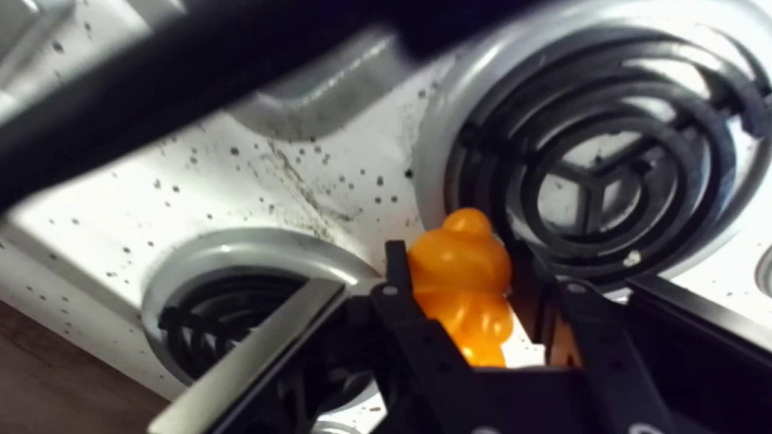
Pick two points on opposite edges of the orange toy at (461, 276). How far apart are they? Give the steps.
Real size ≈ 4.6 cm
Edges: (434, 230), (502, 346)
Size in pixels = √((502 - 434)² + (346 - 230)²) = 134 px
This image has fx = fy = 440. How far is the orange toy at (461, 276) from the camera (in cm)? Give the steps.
Distance = focal length · real size / size in pixels = 440 · 4.6 / 134 = 15.1 cm
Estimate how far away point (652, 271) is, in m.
0.180
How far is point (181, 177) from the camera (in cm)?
18.2
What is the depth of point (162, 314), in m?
0.209
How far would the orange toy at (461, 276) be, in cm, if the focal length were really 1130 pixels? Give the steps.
Distance = focal length · real size / size in pixels = 1130 · 4.6 / 134 = 38.8 cm
